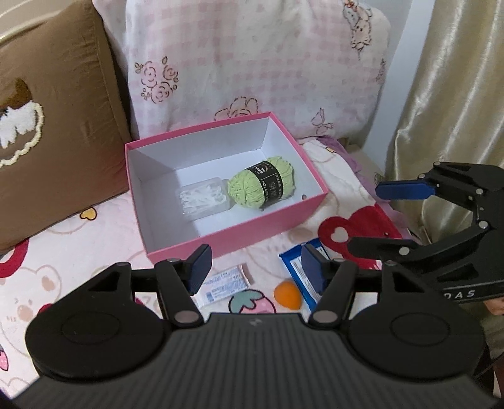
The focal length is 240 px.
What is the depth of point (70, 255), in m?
0.324
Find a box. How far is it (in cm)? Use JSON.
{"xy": [239, 232], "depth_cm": 32.5}
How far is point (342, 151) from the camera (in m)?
0.559
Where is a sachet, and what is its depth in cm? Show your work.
Position in the image: (225, 283)
Edges: (214, 274), (225, 298)
Apparent size = sqrt((225 - 214)**2 + (298 - 274)**2) = 26 px
Physical size ~ 4.0 cm
Depth = focal length * physical size / apparent size = 240 * 4.0 / 26 = 36.9 cm
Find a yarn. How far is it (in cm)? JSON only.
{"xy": [258, 186], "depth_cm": 38.8}
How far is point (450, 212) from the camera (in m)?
0.594
